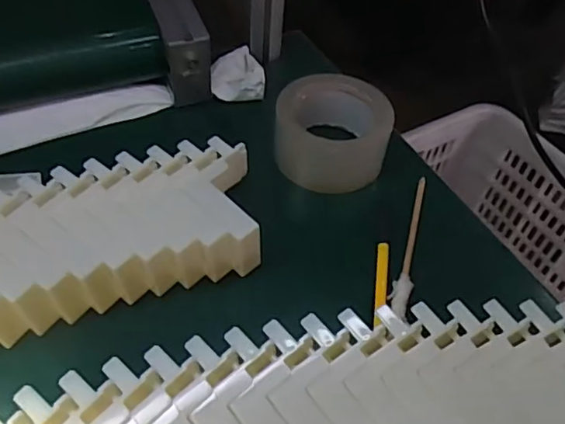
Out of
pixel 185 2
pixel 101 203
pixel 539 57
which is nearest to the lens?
pixel 101 203

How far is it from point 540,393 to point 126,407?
10.14 inches

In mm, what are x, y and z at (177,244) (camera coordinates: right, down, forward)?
(-79, 24, 416)

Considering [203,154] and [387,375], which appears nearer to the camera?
[387,375]

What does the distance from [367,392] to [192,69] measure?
35.8 centimetres

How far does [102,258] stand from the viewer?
16.04 inches

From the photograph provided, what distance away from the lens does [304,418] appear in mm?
337

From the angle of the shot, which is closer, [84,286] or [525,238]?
[84,286]

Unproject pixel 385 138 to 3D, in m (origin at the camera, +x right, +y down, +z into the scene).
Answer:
(0.098, -0.070, 0.531)

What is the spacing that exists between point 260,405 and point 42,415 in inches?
5.09

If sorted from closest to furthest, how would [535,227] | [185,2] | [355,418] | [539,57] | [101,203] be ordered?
[355,418], [101,203], [185,2], [535,227], [539,57]

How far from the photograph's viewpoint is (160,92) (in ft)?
1.97

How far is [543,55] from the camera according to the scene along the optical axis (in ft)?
6.60

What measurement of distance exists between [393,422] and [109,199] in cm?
27.0

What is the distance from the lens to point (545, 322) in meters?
0.39

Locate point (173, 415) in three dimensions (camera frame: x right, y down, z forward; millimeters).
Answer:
(-65, 122, 333)

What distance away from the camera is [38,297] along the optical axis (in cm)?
39.7

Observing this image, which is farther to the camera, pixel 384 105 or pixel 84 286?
pixel 384 105

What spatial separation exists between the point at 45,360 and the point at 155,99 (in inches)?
11.43

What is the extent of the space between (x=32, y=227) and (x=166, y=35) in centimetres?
23.7

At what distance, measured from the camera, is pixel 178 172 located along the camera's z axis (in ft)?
1.52

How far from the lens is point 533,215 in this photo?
87.5 centimetres

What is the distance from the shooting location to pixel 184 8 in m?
0.56
